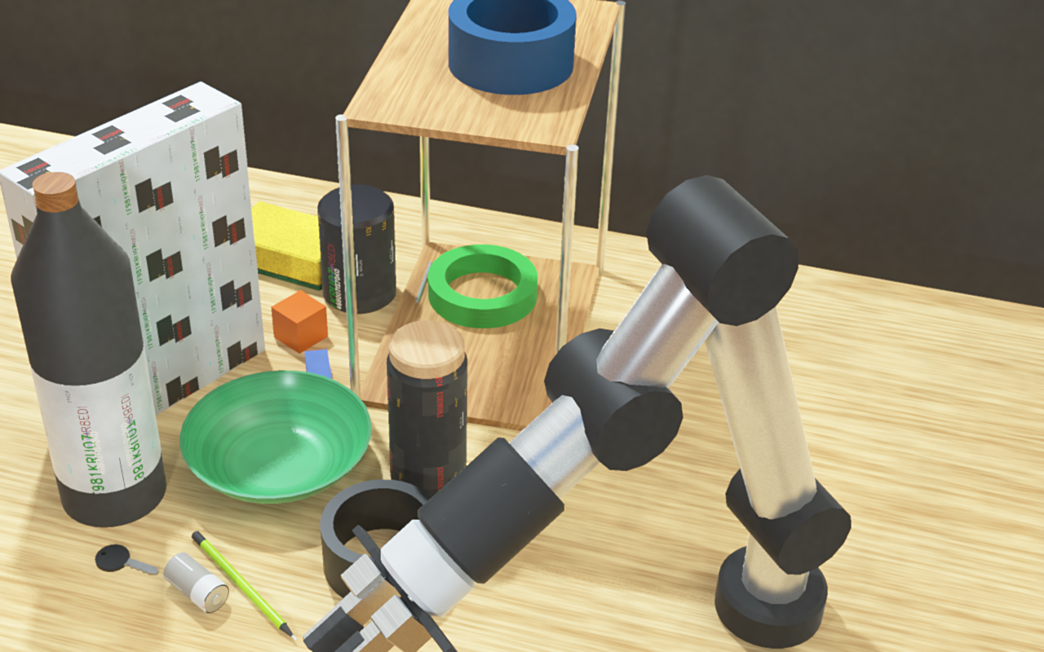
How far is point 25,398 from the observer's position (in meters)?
1.349

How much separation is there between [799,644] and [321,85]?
0.923 metres

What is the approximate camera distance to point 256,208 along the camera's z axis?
5.044 ft

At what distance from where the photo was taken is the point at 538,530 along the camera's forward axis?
95.5 cm

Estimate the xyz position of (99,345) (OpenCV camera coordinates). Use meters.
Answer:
(-0.319, 0.014, 1.114)

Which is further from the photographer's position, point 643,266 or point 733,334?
point 643,266

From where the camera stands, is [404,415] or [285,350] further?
[285,350]

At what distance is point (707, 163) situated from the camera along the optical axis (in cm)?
167.3

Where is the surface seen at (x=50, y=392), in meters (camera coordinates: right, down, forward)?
(-0.365, 0.051, 1.141)

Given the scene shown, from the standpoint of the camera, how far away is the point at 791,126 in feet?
5.306

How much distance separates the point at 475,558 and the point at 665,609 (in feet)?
0.951

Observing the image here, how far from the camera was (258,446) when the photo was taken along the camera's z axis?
1.303 meters

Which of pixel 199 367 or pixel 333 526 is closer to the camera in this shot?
pixel 333 526

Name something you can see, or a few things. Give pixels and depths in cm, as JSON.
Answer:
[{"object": "pen", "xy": [242, 583], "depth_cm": 117.2}, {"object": "jar", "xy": [426, 404], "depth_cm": 118.8}]

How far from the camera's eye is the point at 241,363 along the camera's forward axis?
139.5 centimetres

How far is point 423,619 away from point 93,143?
50.5 cm

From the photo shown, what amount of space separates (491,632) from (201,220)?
1.420 feet

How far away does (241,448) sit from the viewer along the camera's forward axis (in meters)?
1.300
